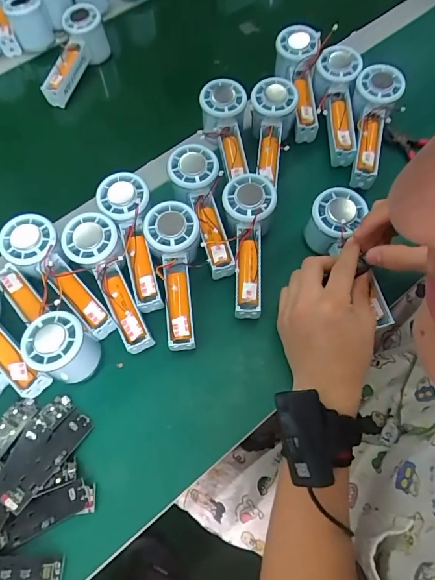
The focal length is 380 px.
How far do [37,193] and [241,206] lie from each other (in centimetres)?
60.5

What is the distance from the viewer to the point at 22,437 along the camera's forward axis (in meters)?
0.359

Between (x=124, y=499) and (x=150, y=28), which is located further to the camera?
(x=150, y=28)

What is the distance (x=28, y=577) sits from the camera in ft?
1.040

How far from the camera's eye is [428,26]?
24.20 inches

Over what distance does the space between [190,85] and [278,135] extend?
419mm

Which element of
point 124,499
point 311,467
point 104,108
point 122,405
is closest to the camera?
point 311,467

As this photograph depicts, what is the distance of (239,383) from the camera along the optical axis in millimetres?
394

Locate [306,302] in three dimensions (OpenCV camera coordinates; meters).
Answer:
(0.078, 0.011, 0.335)

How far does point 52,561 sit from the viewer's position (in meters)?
0.324

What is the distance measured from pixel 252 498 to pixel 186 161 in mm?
417

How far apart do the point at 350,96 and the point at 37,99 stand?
532 mm

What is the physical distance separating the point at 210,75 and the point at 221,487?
0.778 meters

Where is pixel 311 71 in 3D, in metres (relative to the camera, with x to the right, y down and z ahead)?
(0.125, -0.291, 0.508)

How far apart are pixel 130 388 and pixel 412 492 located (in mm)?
270

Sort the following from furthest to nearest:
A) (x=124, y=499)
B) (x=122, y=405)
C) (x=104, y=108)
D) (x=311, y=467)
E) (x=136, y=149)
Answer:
1. (x=136, y=149)
2. (x=104, y=108)
3. (x=122, y=405)
4. (x=124, y=499)
5. (x=311, y=467)

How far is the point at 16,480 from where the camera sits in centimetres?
34.3

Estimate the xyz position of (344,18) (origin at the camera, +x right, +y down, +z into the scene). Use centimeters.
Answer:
(33.1, -70.8, 99.5)

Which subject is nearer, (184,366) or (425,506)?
(425,506)

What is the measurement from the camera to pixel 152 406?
0.382 metres

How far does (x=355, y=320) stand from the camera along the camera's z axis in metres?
0.320

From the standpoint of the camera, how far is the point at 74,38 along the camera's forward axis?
55.6 cm

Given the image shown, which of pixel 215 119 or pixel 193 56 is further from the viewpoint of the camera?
pixel 193 56
